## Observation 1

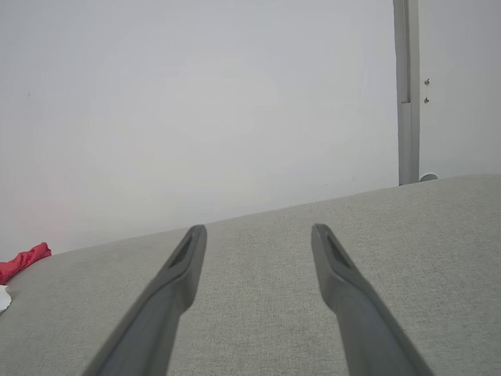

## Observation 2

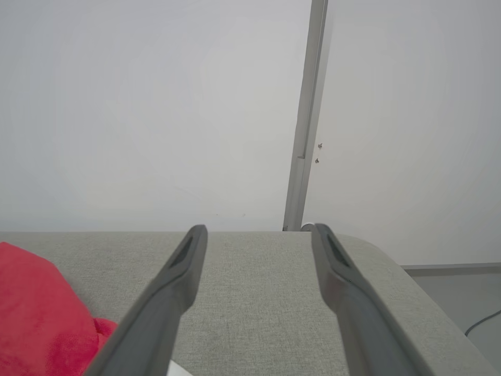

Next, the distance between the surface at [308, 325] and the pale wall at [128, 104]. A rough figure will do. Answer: Somewhere around 48 cm.
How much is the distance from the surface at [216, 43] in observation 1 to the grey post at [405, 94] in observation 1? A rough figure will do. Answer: Around 43 cm, point to point.
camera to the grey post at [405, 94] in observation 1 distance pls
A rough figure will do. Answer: I'd say 58 cm.
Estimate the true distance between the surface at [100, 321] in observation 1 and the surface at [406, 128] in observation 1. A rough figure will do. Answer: 70 cm or so.
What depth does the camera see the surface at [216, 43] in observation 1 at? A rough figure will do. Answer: It's roughly 50 cm from the lens.
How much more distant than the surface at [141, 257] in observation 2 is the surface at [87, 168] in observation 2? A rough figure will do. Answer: 17 cm, approximately.
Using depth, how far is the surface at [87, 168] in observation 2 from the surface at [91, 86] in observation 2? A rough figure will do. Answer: They're about 16 cm apart.
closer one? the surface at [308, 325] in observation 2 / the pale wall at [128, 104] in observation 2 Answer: The closer one is the surface at [308, 325] in observation 2.
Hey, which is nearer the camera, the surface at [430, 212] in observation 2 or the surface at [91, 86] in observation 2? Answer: The surface at [91, 86] in observation 2 is closest.
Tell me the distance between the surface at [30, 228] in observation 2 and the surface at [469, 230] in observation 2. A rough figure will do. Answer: Just about 123 cm.
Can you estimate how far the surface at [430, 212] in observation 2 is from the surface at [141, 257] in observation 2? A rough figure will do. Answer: Around 82 cm, point to point.
